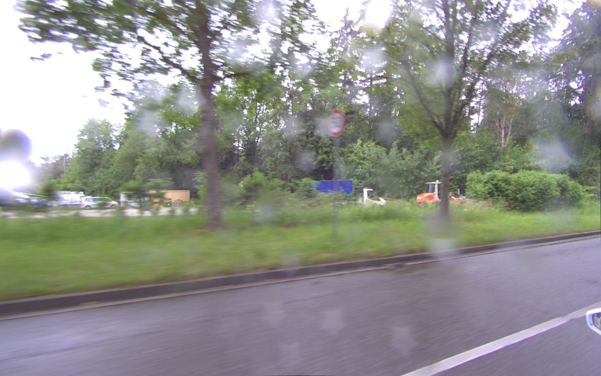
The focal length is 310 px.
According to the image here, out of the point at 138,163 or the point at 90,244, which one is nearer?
the point at 90,244

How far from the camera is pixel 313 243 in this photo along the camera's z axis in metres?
6.43

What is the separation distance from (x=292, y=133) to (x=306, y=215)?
30.5m

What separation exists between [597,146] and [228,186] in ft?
152

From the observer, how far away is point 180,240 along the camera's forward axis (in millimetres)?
6146

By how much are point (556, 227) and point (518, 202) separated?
10359 millimetres

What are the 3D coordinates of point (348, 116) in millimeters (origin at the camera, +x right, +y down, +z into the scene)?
(1007, -1569, 6850)

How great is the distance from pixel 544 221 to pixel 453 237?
6.85 meters

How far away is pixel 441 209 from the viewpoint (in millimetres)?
12046

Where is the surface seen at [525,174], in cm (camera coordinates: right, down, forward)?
(1531, -107, 2120)

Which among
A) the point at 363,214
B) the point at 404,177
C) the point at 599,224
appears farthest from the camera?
the point at 404,177

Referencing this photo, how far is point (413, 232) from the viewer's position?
27.3 feet

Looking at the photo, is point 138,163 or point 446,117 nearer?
point 446,117

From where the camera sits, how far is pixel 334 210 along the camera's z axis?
11162 mm

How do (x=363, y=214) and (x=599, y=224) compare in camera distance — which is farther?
(x=599, y=224)

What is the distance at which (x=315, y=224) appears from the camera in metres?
9.03

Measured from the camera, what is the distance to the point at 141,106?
10.8 m

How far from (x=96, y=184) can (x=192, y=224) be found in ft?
184

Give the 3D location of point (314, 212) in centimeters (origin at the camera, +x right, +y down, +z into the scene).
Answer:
(39, 70, 1021)

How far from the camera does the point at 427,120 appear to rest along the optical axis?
1267 cm

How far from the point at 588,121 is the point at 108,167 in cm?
7034

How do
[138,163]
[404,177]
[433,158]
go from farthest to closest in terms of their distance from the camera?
1. [138,163]
2. [404,177]
3. [433,158]

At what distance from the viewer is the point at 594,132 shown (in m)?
38.0
